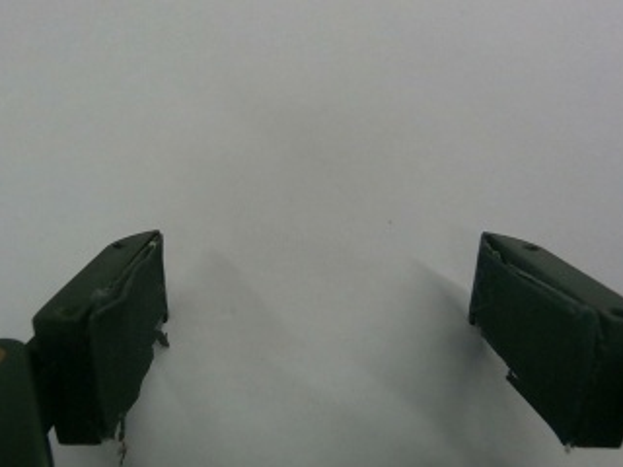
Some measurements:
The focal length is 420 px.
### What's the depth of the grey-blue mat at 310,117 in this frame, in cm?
14.3 cm.

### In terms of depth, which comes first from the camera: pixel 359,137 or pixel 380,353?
Pixel 380,353.

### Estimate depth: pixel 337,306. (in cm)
11.3 cm.

